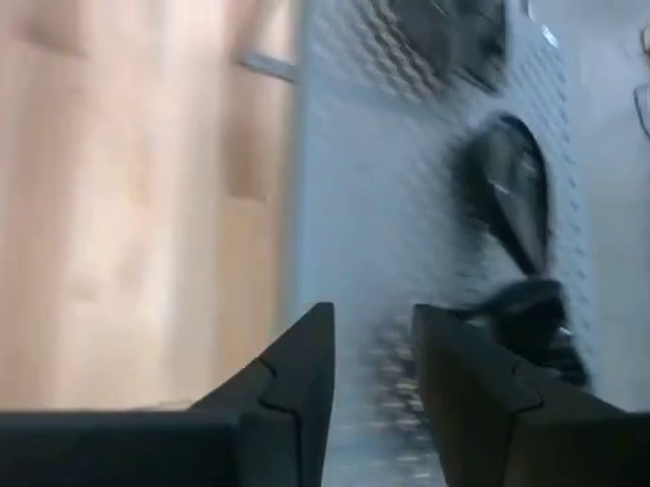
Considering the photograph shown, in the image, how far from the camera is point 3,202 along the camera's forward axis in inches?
10.35

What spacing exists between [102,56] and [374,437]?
29.9cm

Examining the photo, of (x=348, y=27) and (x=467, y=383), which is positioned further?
(x=348, y=27)

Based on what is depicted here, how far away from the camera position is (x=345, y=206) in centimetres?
21.3

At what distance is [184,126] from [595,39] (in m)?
2.99

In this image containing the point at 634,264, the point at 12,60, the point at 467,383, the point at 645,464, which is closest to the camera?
the point at 645,464

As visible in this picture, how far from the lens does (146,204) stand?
30.1 centimetres

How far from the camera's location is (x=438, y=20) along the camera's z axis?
0.24 meters

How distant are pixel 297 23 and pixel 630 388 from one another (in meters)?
2.50

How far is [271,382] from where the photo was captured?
0.218 feet

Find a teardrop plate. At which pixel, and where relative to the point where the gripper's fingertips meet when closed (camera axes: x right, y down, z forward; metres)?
(508,190), offset (0.086, -0.047, 0.125)

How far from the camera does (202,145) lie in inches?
12.89

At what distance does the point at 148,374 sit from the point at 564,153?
1.034 ft

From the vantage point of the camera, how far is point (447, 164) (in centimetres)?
24.8

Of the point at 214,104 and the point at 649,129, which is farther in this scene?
the point at 649,129

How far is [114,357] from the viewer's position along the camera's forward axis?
0.28 meters

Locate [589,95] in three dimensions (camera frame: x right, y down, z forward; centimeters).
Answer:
(146.1, -81.8, 240.3)

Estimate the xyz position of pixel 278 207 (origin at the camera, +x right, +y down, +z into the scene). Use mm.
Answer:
(-36, -28, 347)
